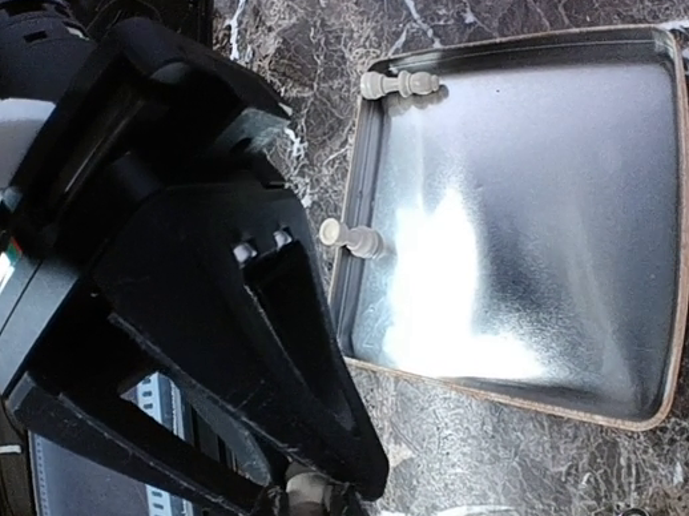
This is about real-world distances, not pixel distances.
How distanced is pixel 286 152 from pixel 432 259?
0.132 m

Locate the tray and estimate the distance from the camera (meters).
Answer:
(679,220), 0.153 meters

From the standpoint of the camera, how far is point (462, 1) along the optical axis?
231mm

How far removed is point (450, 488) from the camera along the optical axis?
0.193 metres

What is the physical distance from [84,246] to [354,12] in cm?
27.3

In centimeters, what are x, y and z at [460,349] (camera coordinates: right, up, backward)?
(5.4, -4.1, -20.3)

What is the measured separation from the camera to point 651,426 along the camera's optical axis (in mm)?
135

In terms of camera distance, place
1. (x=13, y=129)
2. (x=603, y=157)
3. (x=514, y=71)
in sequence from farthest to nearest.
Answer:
(x=514, y=71) > (x=603, y=157) > (x=13, y=129)

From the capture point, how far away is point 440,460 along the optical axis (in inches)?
7.82

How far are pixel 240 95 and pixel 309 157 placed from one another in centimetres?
20.6

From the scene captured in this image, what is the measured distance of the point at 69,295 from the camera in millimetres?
71

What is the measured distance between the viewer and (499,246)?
200 mm

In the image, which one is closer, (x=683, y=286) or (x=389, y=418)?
(x=683, y=286)

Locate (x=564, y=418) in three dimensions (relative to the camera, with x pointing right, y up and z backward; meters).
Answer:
(0.094, -0.066, -0.170)

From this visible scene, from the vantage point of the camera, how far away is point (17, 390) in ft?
0.254

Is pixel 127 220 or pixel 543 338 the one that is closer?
pixel 127 220

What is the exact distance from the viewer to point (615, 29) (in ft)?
0.561

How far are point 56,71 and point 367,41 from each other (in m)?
0.226
